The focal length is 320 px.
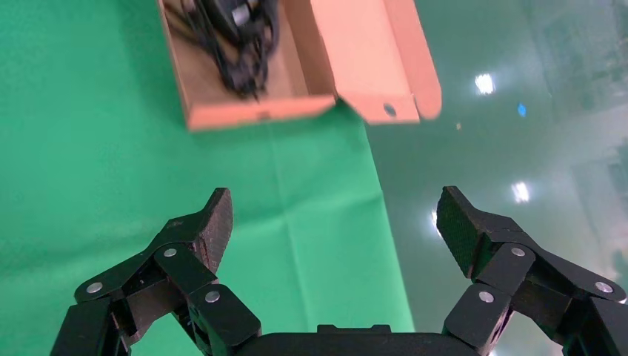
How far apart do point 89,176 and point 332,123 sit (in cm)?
29.1

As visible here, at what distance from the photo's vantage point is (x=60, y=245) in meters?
0.293

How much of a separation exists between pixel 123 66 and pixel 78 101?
5.9cm

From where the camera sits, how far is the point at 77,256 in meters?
0.298

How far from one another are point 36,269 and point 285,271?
0.237 m

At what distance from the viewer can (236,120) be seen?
15.10 inches

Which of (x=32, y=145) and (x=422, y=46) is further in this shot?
(x=422, y=46)

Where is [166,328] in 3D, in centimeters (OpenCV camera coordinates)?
(-15.1, 14.8, 32.3)

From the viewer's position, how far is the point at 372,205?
45.8cm

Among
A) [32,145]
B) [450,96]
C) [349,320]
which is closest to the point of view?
[32,145]

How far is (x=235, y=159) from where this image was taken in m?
0.383

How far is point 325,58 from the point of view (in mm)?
430

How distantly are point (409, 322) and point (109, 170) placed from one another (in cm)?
41.7

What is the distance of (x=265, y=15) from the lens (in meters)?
0.413

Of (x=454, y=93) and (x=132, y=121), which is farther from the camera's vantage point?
(x=454, y=93)

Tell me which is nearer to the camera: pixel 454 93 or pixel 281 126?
pixel 281 126

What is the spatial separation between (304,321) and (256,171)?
188mm

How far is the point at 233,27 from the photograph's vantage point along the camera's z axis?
394 mm

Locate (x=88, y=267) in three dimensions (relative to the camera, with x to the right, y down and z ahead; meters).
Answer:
(-0.213, 0.080, 0.300)

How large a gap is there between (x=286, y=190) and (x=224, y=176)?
79mm

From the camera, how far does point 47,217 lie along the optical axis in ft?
0.954

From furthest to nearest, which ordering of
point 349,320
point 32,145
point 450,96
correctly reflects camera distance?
point 450,96, point 349,320, point 32,145

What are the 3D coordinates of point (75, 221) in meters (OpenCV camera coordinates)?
(-0.226, 0.037, 0.301)
